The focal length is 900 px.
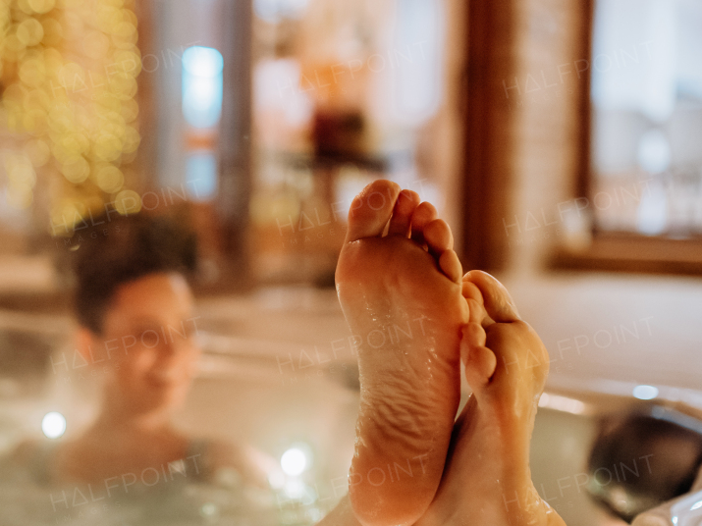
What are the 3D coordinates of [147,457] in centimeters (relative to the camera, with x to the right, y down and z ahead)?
(-38, 36, 165)

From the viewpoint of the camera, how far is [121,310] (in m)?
1.65

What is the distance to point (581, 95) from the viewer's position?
18.8 ft

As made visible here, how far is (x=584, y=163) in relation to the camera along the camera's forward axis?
5720 millimetres

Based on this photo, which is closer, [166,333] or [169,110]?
[166,333]

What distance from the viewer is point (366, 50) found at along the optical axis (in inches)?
244

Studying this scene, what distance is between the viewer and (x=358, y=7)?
642 cm

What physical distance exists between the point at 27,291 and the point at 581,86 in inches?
147

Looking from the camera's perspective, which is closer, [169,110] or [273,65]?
[169,110]

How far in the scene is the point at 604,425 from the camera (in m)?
1.34

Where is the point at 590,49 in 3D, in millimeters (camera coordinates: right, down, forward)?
(1449, -1298, 5714)

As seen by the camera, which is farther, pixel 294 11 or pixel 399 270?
pixel 294 11

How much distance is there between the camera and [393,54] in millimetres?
6229

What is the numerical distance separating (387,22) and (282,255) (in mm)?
2358

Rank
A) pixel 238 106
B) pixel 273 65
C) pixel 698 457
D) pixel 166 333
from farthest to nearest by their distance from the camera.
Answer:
pixel 273 65
pixel 238 106
pixel 166 333
pixel 698 457

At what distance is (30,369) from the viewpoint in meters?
1.98

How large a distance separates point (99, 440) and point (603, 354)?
1486 millimetres

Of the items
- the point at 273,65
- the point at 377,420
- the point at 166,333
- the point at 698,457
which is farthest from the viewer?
the point at 273,65

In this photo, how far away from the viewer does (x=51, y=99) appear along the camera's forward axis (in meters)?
4.19

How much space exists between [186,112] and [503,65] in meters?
1.87

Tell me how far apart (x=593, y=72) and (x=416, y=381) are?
17.5ft

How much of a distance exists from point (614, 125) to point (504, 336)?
17.8 feet

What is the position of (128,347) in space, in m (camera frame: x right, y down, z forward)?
(-0.41, 0.16, 1.64)
